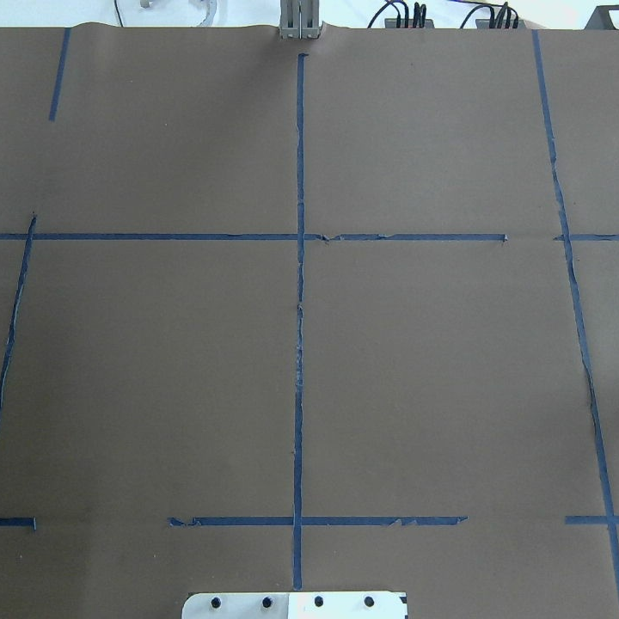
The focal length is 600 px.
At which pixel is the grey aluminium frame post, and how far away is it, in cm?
(298, 19), 99.4 cm
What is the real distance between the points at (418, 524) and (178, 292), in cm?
45.2
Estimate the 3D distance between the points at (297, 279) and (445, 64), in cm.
46.8
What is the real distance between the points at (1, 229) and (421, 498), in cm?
71.4
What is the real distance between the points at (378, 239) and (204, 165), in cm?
29.7
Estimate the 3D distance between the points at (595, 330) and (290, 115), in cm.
57.0
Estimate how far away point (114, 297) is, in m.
0.860
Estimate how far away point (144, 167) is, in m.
0.936
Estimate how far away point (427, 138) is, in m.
0.963
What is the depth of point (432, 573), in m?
0.736
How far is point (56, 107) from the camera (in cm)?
97.4
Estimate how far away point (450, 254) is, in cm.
89.0
